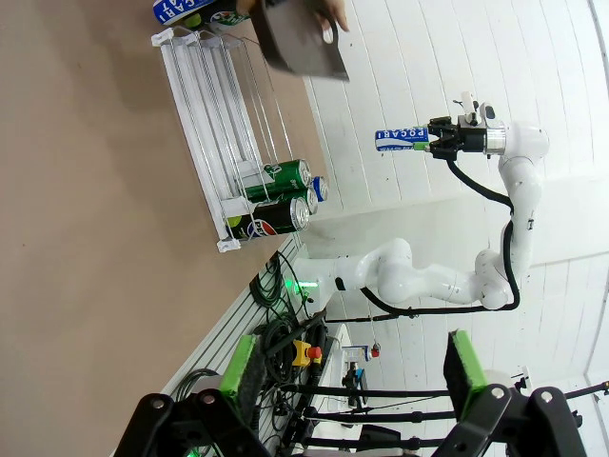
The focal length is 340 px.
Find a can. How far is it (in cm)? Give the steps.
Position in the image: (286, 216)
Edge pixels: (229, 226), (308, 212)
Span in pixels = sqrt((308 - 229)**2 + (226 - 212)**2) = 80 px
True span ~ 13.4 cm
Depth = focal length * true span / span in pixels = 340 * 13.4 / 80 = 57.0 cm
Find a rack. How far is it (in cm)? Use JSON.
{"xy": [223, 92], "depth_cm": 62.0}
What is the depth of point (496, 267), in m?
0.865
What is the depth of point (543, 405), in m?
0.077
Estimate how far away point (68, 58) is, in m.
0.308
